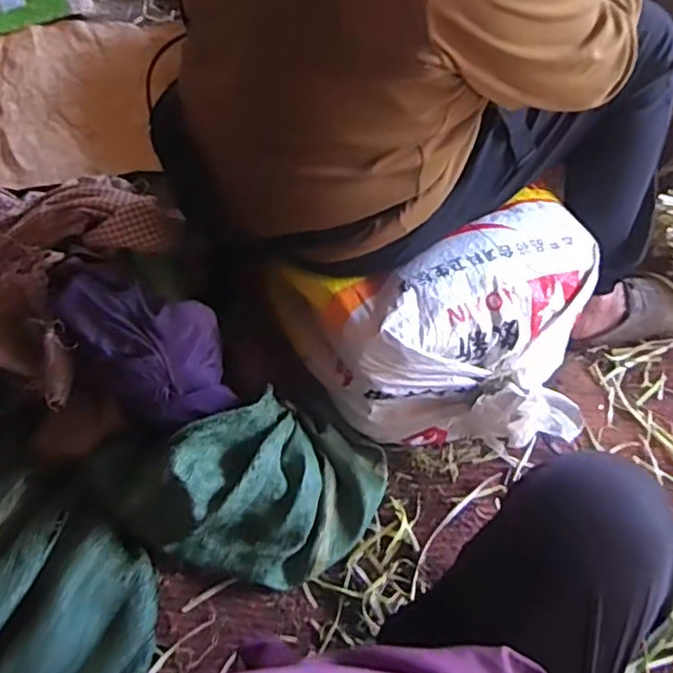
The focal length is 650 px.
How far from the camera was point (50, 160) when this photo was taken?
1.27 m

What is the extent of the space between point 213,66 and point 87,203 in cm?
30.3

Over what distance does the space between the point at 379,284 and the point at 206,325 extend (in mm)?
219

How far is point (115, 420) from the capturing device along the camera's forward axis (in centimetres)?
80.9

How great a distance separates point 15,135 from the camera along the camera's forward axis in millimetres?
1288

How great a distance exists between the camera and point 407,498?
0.88 m

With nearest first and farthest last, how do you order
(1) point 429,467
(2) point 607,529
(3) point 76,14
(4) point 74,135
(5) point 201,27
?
1. (2) point 607,529
2. (5) point 201,27
3. (1) point 429,467
4. (4) point 74,135
5. (3) point 76,14

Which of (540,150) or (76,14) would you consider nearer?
(540,150)

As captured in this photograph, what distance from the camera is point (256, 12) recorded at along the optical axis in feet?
2.06

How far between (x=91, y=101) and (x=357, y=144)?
96.9cm

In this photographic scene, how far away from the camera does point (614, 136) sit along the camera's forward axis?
89.7 centimetres

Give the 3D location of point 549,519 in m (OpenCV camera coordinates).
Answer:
(0.146, 0.126, 0.448)

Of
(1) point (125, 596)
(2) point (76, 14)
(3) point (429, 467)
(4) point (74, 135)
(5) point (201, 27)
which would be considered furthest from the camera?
(2) point (76, 14)

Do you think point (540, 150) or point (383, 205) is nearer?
point (383, 205)

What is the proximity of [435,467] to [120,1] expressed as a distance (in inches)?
58.86

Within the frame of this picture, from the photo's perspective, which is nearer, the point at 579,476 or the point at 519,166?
the point at 579,476

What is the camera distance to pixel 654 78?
851 millimetres

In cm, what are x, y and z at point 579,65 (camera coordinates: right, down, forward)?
(21.9, -24.4, 58.7)

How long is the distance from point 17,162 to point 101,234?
48.9 cm

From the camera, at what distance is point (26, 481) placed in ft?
2.72

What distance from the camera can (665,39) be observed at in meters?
0.84

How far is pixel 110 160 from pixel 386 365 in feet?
2.75

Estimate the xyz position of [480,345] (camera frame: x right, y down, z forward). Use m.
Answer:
(0.175, 0.011, 0.792)
